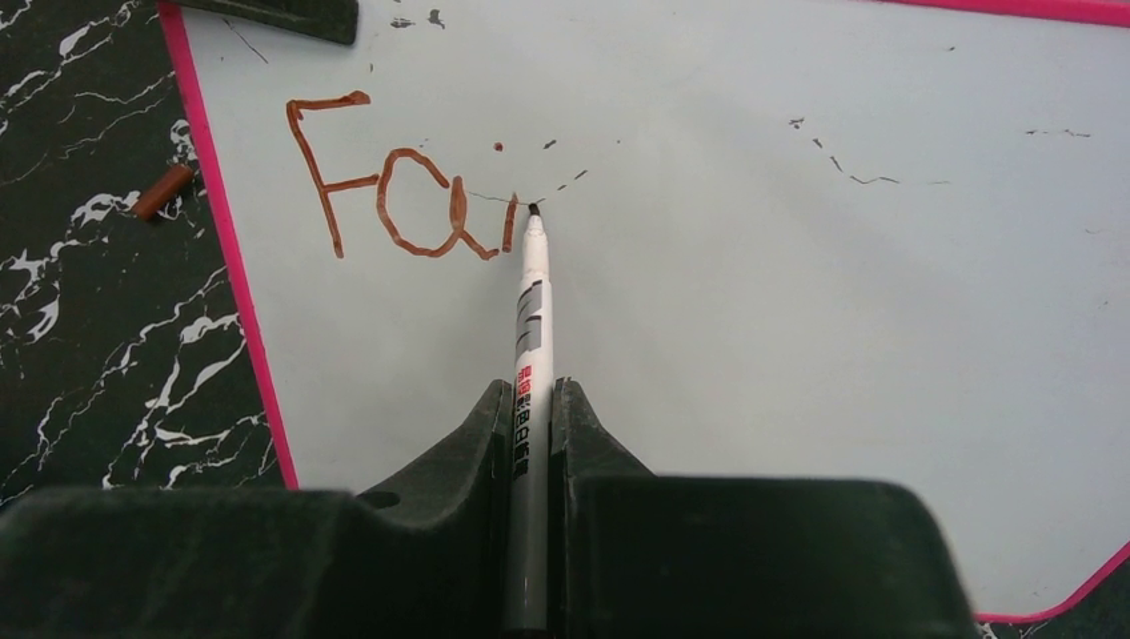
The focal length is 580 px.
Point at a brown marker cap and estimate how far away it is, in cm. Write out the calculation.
Location: (155, 199)
Opposite edges: (137, 215), (188, 166)
Apparent size = sqrt((188 - 137)^2 + (215 - 166)^2) = 71 px
Physical size ≈ 4.3 cm
Distance = focal length * physical size / apparent size = 580 * 4.3 / 71 = 35.1 cm
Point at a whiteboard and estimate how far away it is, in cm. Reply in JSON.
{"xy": [825, 172], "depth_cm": 18.4}
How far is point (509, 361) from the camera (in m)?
0.231
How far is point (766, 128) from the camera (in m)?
0.177
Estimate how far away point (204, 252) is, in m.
0.366
